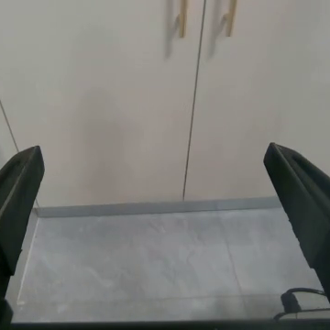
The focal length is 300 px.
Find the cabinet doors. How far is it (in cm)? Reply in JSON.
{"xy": [117, 82], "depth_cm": 59.0}
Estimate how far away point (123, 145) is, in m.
0.692
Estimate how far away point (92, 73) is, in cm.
57.3
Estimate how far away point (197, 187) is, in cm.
79.8
